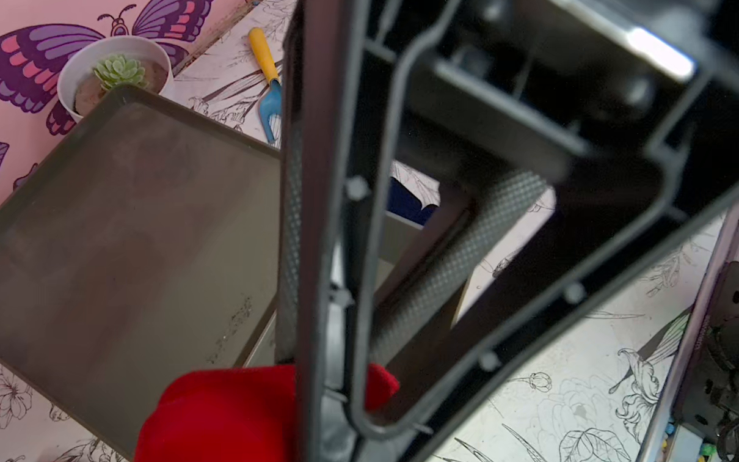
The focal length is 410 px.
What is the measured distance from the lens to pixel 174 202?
0.843 ft

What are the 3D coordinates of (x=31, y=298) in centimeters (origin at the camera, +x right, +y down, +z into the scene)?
(-20.2, 3.7, 20.9)

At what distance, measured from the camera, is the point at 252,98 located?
59.2 cm

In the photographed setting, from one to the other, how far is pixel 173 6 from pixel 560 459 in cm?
71.4

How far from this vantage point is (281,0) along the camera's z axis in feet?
2.307

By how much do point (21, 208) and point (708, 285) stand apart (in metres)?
0.678

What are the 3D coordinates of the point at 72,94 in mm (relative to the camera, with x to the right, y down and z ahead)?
(-345, -151, 435)

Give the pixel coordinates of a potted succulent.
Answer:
(117, 72)

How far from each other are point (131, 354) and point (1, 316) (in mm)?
83

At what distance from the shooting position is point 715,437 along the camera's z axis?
17.68 inches

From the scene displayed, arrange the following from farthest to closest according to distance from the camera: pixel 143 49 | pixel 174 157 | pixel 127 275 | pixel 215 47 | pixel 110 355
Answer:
pixel 215 47, pixel 143 49, pixel 174 157, pixel 127 275, pixel 110 355

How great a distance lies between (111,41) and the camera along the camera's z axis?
0.455m

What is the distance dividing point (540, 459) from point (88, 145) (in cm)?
47.2

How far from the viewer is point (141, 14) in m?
0.544

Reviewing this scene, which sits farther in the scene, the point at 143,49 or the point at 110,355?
the point at 143,49

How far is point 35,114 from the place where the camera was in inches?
18.12

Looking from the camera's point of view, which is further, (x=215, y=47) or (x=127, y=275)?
(x=215, y=47)

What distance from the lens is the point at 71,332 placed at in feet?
0.669
